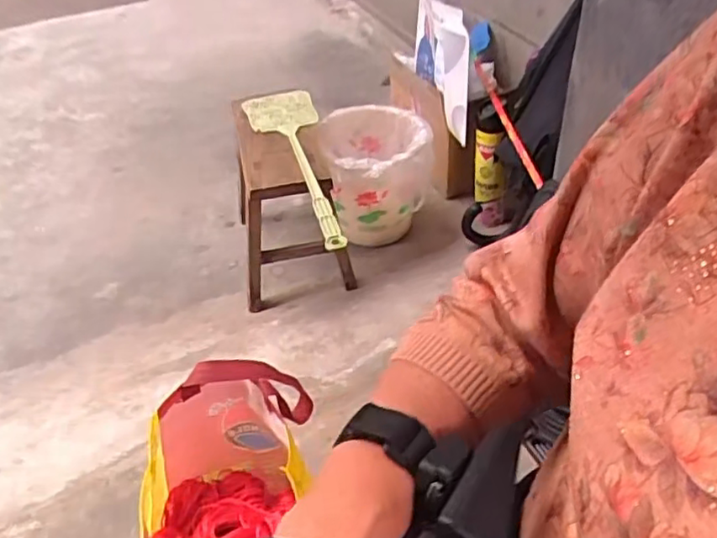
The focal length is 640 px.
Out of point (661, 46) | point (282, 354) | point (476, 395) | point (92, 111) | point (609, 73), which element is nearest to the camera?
point (476, 395)

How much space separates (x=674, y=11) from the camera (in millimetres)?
695

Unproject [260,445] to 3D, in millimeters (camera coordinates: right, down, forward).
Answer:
(-125, 228, 829)

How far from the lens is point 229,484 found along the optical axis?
81.2cm

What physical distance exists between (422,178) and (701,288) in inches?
38.19

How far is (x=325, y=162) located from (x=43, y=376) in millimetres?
631

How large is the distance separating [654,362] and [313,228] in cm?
118.9

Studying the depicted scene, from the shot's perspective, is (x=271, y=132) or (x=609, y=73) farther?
(x=271, y=132)

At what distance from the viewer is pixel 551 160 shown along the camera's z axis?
0.988 metres

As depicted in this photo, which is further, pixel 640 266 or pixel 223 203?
pixel 223 203

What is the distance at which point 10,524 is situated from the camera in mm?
937

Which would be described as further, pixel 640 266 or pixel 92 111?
pixel 92 111

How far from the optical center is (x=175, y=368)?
1134mm

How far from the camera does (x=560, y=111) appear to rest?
1.008m

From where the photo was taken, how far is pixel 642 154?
28.7 cm

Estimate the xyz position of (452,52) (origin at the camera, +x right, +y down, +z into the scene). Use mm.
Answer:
(164, -376, 1107)

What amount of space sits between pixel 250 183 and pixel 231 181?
0.444 m

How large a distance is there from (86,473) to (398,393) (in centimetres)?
82.9

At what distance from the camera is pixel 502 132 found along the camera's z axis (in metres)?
1.146

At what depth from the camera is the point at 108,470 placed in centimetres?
99.3

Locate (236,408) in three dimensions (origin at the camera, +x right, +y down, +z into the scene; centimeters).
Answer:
(-15.1, 17.3, 79.8)

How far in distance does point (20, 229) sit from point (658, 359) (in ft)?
4.715

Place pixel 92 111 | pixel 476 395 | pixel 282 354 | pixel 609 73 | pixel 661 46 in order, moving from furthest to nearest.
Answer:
pixel 92 111 > pixel 282 354 > pixel 609 73 > pixel 661 46 > pixel 476 395
